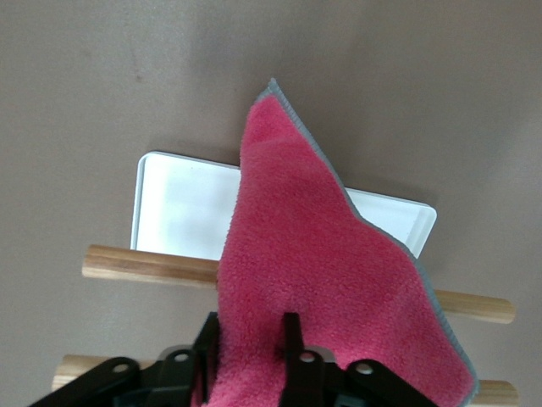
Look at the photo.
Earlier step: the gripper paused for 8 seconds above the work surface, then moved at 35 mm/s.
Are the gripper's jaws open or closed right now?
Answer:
The gripper's jaws are open, with a gap between them.
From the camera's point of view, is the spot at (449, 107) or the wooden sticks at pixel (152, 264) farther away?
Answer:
the spot at (449, 107)
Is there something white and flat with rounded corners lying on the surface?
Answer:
Yes, a flat white object with rounded corners is lying there.
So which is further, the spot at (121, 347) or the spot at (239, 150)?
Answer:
the spot at (121, 347)
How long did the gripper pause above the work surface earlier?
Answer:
8 seconds
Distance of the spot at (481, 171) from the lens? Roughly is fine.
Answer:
268 millimetres
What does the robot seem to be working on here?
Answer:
It seems to be handling a pink cloth, either hanging it over wooden bars or taking it off them.
